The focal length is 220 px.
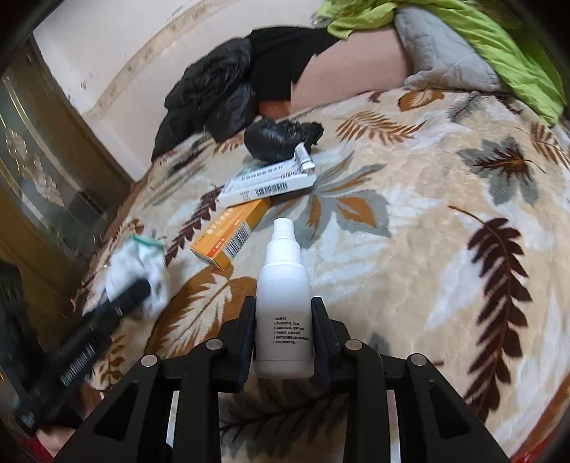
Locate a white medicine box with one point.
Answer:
(267, 185)

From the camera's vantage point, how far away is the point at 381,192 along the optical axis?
0.667 ft

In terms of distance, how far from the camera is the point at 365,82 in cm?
43.3

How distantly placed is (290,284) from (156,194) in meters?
0.550

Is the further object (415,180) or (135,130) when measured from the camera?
(135,130)

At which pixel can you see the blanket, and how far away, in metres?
(427,249), 0.144 metres

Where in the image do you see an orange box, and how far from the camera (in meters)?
(228, 235), 0.226 meters

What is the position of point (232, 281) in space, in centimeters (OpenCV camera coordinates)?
(-4.9, 3.5, 21.3)

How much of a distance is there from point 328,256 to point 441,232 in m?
0.102

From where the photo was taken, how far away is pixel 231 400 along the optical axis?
0.131 m

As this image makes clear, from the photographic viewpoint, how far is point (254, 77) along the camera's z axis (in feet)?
1.609

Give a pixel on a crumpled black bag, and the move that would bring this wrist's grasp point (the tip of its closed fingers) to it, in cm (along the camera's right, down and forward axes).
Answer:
(281,137), offset (-0.1, -17.0, 11.8)

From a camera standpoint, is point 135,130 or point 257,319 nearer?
point 257,319

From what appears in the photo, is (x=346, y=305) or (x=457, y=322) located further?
(x=346, y=305)

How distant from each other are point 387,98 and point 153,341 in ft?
1.950

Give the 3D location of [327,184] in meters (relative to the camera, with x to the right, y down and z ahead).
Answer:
(0.054, -0.072, 0.245)

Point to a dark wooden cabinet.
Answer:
[42,178]

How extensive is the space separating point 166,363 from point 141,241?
16.0 centimetres

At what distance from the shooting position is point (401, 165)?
21.5 cm

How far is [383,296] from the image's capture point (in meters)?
0.139

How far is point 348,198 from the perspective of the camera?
0.217 m

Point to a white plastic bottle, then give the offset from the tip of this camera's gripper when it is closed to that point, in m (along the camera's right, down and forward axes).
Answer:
(283,303), offset (0.000, -0.009, -0.027)

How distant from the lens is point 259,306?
107 mm
